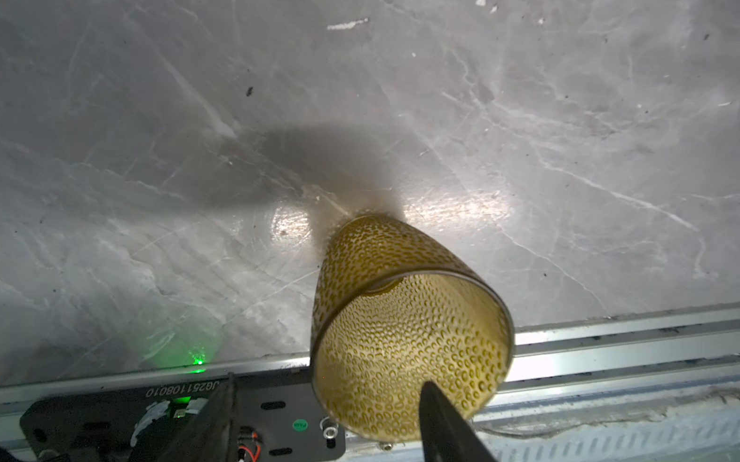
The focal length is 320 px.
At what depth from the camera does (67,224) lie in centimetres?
14.6

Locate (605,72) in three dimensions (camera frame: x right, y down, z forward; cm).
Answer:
(11.5, -7.4, 17.1)

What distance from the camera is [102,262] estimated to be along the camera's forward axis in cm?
15.6

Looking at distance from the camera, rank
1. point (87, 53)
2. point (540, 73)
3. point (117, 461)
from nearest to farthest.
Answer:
point (87, 53)
point (540, 73)
point (117, 461)

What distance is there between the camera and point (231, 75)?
0.136 metres

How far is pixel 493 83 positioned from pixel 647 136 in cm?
9.3

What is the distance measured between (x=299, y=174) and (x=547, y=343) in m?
0.201

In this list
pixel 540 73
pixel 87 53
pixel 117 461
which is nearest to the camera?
pixel 87 53

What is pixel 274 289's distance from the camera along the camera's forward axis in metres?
0.182

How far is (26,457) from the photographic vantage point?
0.190m

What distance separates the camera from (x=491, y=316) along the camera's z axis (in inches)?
4.71

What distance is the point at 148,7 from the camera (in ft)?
0.396

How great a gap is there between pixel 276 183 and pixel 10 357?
0.194m

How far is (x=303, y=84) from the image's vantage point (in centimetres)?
14.4

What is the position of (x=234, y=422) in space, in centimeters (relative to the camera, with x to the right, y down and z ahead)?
(-3.8, 4.9, 8.4)

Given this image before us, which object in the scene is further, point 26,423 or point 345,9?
point 26,423

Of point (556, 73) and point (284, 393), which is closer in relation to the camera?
point (556, 73)

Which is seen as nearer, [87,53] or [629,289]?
[87,53]

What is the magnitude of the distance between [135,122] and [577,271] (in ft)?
0.861

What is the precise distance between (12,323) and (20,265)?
0.039m

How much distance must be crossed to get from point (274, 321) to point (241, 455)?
76mm

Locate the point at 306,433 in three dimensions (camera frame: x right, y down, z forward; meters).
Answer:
(-0.043, 0.126, 0.210)

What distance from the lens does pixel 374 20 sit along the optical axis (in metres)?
0.140
